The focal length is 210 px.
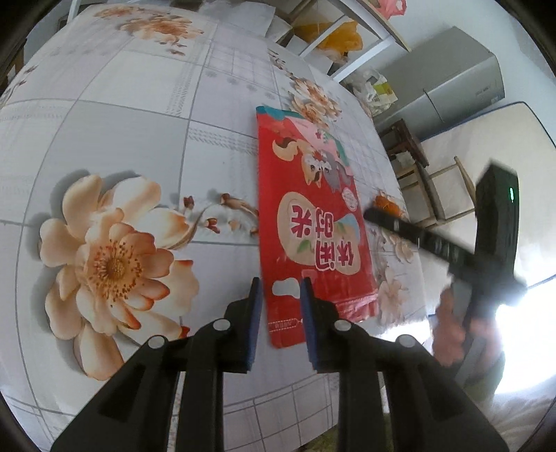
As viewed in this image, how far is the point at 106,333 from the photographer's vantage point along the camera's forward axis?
6.8 centimetres

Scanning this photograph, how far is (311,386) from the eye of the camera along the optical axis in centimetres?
12.4

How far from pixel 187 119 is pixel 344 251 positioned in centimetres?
16.6

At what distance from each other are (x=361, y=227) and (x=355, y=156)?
0.130 m

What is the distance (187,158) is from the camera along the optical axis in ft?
0.411

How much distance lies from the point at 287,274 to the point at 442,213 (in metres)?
1.409

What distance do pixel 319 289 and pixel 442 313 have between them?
0.132 meters

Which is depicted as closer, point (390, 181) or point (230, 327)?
point (230, 327)

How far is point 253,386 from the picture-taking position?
10.2 cm

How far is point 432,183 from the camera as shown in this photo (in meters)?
1.179

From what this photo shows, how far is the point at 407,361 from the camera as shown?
0.170 feet

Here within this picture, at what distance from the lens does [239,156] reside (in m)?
0.152

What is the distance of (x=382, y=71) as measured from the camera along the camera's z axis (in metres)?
1.423

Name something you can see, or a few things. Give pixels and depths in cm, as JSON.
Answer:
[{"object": "red snack bag", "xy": [312, 216], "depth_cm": 16.6}, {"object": "table", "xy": [121, 104], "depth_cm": 10.2}]

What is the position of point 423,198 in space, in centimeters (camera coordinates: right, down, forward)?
(114.7, -28.3, 139.6)

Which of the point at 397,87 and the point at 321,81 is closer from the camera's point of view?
the point at 321,81

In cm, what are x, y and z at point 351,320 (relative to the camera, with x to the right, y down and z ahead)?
(6.3, 7.3, 16.6)

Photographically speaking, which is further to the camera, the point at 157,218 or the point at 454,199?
the point at 454,199
